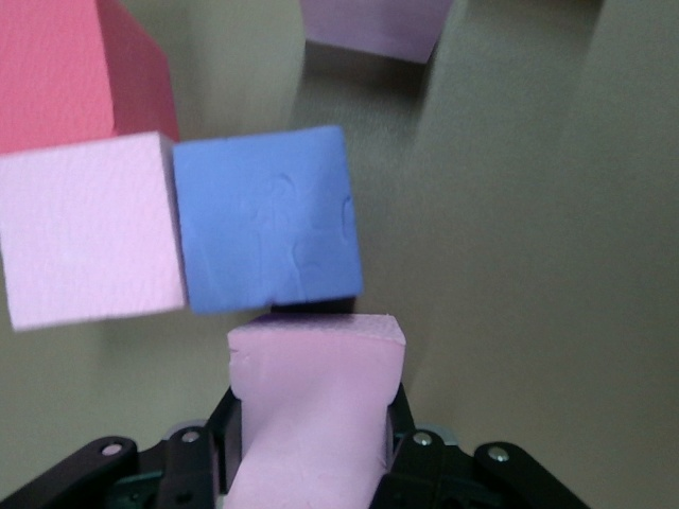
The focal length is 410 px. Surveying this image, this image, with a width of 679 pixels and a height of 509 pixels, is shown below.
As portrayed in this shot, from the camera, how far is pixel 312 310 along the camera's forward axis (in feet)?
0.651

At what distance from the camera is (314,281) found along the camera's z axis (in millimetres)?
141

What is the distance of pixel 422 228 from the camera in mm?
197

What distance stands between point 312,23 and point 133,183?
106 millimetres

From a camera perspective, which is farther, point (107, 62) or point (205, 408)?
point (205, 408)

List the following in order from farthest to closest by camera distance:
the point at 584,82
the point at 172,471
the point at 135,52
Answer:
1. the point at 584,82
2. the point at 135,52
3. the point at 172,471

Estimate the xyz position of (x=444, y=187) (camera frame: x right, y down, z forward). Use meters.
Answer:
(0.048, -0.035, 0.197)

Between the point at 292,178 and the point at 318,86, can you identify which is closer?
the point at 292,178

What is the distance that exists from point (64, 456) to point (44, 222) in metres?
0.132

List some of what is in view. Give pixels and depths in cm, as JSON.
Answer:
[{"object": "pink block", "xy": [313, 403], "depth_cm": 13.5}]

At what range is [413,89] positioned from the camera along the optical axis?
196 millimetres

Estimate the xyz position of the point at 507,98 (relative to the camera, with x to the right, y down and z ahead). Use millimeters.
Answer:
(79, -77, 195)

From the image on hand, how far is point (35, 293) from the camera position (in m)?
0.141

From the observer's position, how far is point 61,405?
0.203 metres

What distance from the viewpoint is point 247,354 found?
135 millimetres

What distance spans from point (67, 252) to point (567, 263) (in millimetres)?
210

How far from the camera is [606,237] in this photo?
0.195 meters

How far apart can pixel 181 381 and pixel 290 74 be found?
0.520 ft
